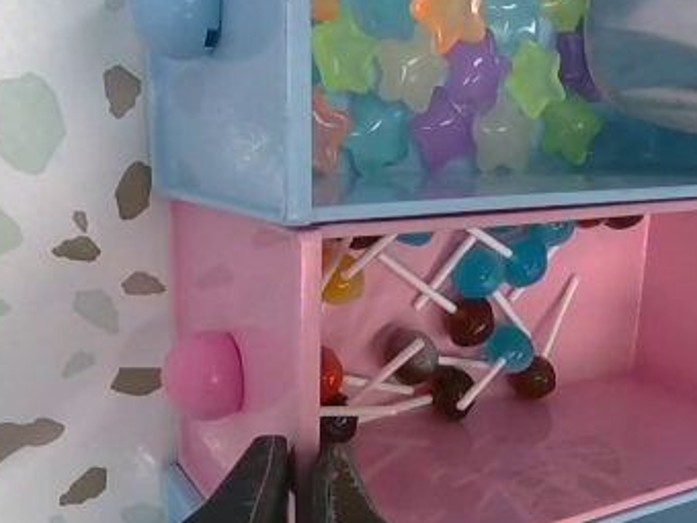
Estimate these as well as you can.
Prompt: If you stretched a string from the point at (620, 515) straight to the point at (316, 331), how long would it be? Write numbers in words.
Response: ten centimetres

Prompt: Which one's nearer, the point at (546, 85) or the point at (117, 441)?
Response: the point at (117, 441)

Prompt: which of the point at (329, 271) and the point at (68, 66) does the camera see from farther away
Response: the point at (329, 271)

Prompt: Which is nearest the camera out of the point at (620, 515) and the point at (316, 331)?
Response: the point at (316, 331)

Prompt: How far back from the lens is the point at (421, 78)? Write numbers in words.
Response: twenty-one centimetres

